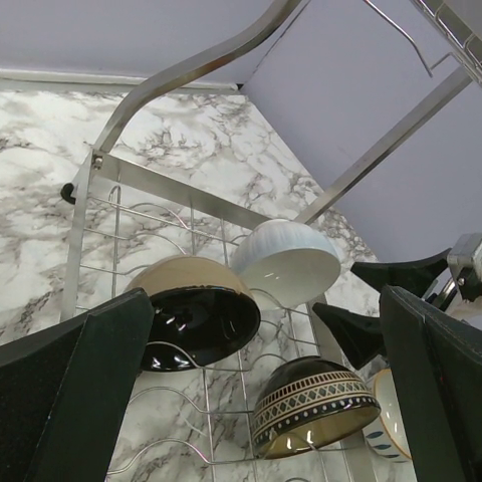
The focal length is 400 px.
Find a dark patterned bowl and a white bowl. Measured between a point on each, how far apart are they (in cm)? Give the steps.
Dark patterned bowl: at (312, 404), depth ~ 29.2 cm
White bowl: at (285, 260), depth ~ 38.0 cm
Offset across the image ~ 10.6 cm
Depth offset = 38.0 - 29.2 = 8.8 cm
Total distance = sqrt(offset across the image**2 + depth offset**2) = sqrt(10.6**2 + 8.8**2) = 13.8 cm
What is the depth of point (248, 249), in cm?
37.1
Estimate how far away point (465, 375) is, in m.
0.082
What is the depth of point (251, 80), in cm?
87.9
